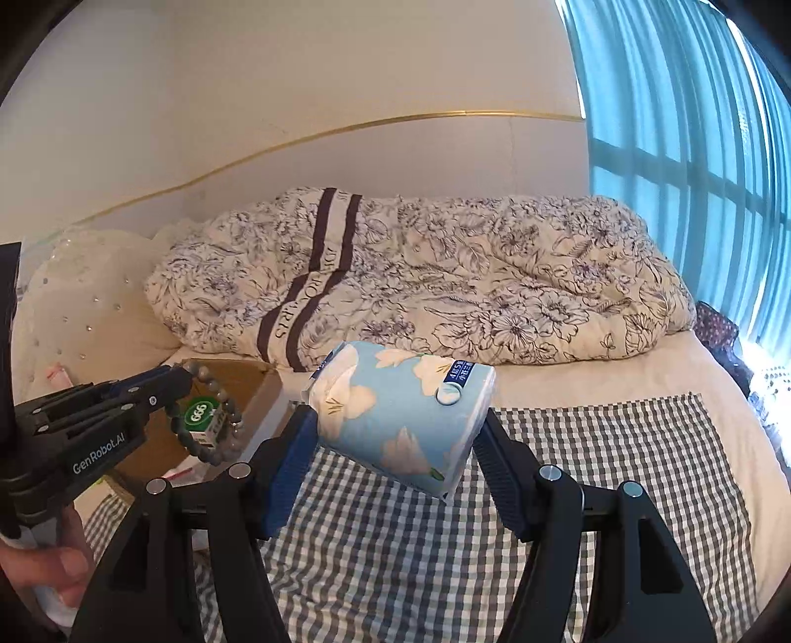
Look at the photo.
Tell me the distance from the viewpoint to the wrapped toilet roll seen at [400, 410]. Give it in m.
0.104 m
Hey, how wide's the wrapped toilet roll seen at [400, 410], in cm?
4.8 cm
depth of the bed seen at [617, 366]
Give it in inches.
19.0 in
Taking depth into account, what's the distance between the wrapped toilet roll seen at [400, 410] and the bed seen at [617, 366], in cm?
58.0 cm
